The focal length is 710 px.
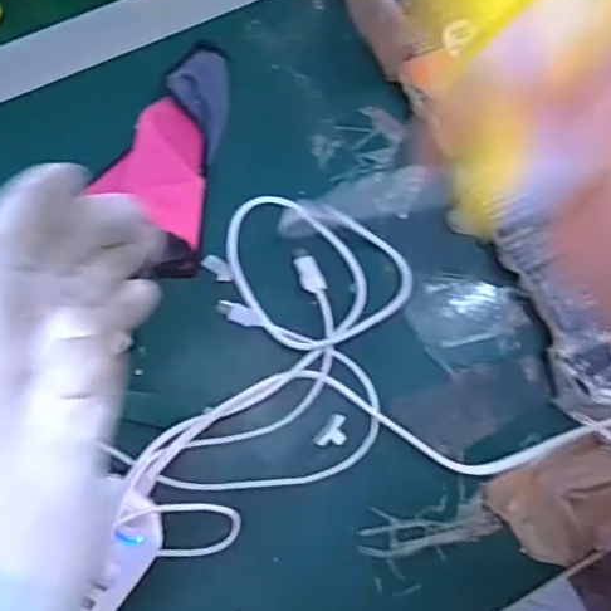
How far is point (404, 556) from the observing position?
0.408 meters

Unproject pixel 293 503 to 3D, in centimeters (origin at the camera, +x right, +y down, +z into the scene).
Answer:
(-0.8, 10.6, 40.9)

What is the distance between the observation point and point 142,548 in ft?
1.197

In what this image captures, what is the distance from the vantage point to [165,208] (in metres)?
0.408

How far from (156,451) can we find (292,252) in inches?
5.50

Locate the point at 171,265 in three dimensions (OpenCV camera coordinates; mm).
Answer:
(-81, -24, 420)

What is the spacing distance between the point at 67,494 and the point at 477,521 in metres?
0.272

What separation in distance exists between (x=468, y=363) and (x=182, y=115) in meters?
0.229

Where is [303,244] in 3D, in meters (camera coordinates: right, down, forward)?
(-0.002, -0.038, 0.436)

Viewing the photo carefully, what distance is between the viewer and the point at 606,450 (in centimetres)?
42.0

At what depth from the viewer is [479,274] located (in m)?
0.442

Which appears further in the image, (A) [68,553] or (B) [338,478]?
(B) [338,478]

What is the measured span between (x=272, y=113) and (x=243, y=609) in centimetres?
29.2

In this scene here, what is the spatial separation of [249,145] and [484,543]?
0.883 feet

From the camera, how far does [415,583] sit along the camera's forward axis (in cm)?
40.5

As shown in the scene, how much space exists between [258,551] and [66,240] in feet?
0.744

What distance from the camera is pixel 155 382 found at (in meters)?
0.413

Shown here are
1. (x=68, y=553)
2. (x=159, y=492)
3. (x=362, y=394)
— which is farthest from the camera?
(x=362, y=394)

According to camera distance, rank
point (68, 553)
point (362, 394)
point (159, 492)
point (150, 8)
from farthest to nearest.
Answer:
point (150, 8)
point (362, 394)
point (159, 492)
point (68, 553)

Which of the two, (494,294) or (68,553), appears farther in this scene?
(494,294)

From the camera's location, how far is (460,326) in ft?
1.429

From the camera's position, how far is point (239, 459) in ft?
1.324

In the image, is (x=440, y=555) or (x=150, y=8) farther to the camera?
(x=150, y=8)
